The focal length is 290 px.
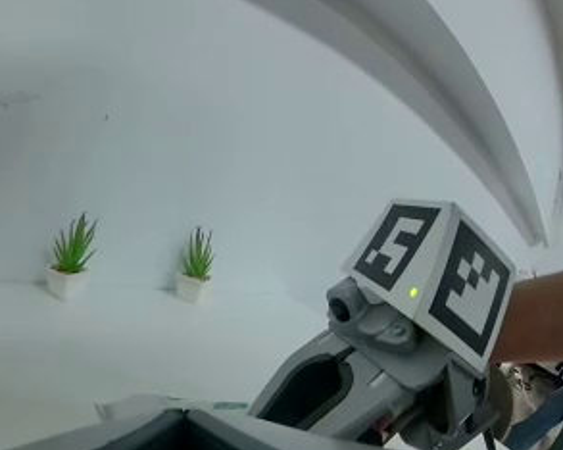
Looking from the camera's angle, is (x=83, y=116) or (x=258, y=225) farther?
(x=258, y=225)

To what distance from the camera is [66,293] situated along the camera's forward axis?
33.3 cm

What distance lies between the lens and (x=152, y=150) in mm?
443

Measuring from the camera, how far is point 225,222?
55.4cm

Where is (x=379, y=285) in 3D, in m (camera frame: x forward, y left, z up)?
(0.169, -0.057, -0.033)

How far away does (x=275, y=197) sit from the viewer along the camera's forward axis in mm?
620

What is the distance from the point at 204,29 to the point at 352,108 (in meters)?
0.39

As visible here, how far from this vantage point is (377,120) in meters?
0.79

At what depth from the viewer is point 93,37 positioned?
0.35 metres

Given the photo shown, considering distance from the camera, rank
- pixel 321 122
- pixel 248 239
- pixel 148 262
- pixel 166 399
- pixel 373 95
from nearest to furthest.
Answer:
pixel 166 399
pixel 148 262
pixel 248 239
pixel 321 122
pixel 373 95

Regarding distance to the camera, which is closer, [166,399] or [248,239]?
[166,399]

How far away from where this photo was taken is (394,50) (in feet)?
2.63

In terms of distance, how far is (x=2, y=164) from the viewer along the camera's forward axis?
0.968 feet

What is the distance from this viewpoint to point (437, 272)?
137 mm

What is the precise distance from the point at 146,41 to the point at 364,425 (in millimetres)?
545

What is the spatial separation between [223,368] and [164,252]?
247 mm

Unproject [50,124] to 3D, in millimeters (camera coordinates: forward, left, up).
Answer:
(334, 324, 166)

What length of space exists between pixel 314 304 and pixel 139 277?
1.580ft

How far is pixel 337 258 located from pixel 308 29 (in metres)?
0.54

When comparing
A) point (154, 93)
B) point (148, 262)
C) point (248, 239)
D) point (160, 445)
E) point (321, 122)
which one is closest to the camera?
point (160, 445)

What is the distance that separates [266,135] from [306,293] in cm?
39.7

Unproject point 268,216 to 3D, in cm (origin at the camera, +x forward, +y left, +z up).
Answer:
(61.7, 2.7, 1.8)
